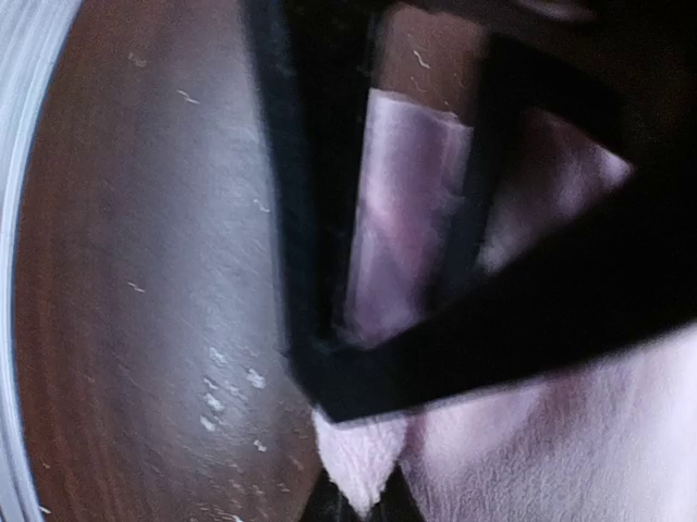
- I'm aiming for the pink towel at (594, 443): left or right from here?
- It's right for the pink towel at (594, 443).
